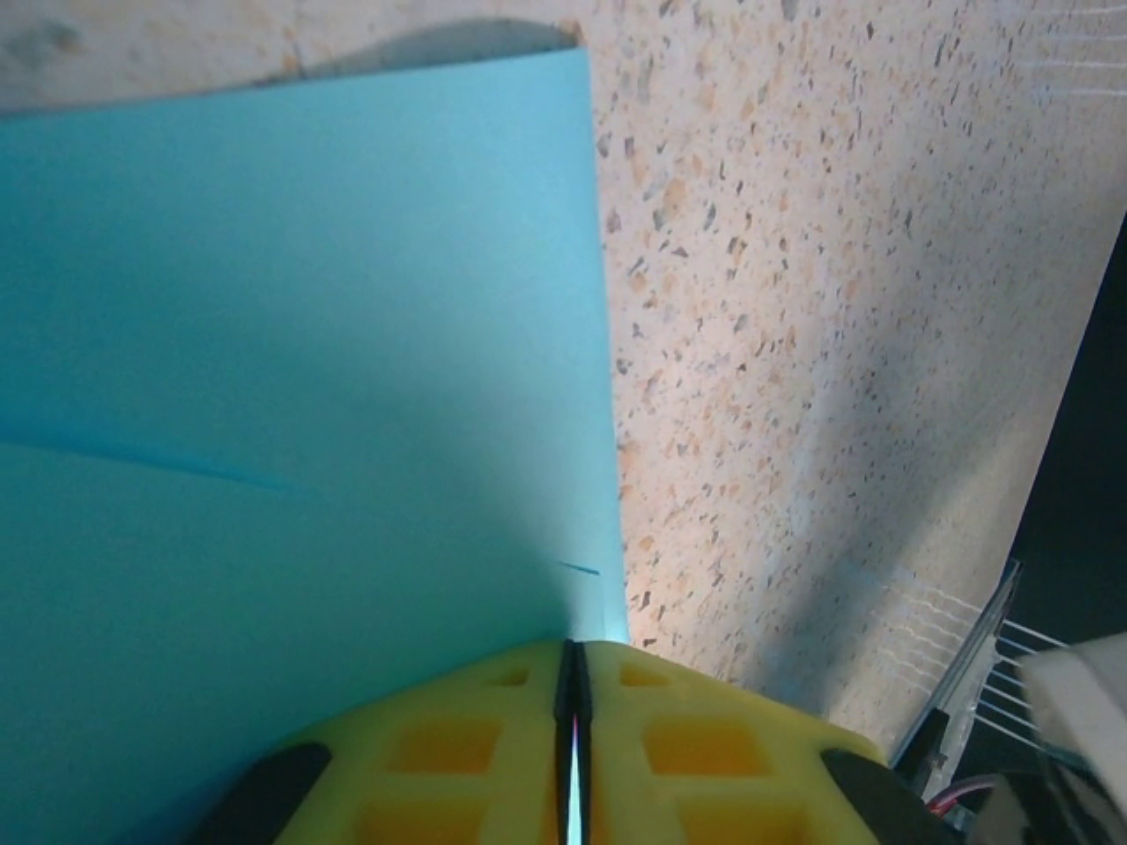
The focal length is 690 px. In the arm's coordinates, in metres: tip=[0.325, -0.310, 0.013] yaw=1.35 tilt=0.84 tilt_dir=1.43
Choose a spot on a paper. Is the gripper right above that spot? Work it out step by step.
Paper: pixel (310, 476)
Spot straight below the gripper: (554, 661)
Offset right in the picture ≈ -0.031 m
Offset up in the picture ≈ 0.041 m
Picture right, in the arm's axes = (cos(yaw), sin(yaw)) = (cos(1.35), sin(1.35)) = (0.219, 0.976)
Picture up, in the arm's axes = (-sin(yaw), cos(yaw)) = (-0.976, 0.219)
Move = offset right × picture right + offset up × picture up = -0.031 × (0.219, 0.976) + 0.041 × (-0.976, 0.219) = (-0.047, -0.021) m
New position = tip + move = (0.325, -0.310) + (-0.047, -0.021) = (0.278, -0.331) m
Length of the move = √((-0.047)² + (-0.021)²) = 0.051 m
Lined up (within 0.02 m)? 0.051 ≥ 0.02, so no
